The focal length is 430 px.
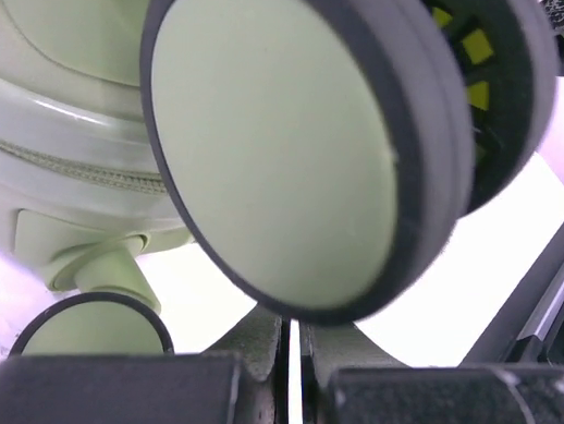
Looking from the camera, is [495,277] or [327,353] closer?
[327,353]

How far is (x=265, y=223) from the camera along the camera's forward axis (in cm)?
6.5

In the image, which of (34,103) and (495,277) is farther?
(495,277)

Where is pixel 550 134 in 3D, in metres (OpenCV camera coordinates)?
(0.419, -0.121, 0.645)

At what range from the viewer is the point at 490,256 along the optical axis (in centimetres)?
40.7

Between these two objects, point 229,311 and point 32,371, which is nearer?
point 32,371

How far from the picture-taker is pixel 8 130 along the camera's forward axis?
10.5 cm

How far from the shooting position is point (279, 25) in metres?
0.048

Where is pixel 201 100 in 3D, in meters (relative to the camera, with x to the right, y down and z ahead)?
(-0.012, -0.016, 0.063)

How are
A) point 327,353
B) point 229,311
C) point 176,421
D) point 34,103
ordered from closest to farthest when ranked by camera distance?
point 176,421
point 327,353
point 34,103
point 229,311

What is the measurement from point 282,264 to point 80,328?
11.6 centimetres

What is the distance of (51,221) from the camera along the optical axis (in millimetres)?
143

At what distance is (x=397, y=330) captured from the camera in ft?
0.975

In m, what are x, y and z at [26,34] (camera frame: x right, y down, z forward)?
(-0.051, -0.036, 0.089)

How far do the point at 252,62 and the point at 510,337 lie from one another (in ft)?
1.296

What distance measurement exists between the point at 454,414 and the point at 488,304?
38.3 cm

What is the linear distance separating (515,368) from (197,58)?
0.053m

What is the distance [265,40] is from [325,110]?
1.1 cm

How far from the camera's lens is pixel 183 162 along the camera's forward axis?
7.3 centimetres

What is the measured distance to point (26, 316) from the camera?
19.3 cm

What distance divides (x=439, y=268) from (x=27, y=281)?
0.976ft

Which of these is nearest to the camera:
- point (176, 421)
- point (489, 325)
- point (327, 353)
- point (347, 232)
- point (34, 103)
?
point (176, 421)

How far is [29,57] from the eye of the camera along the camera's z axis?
0.304 feet
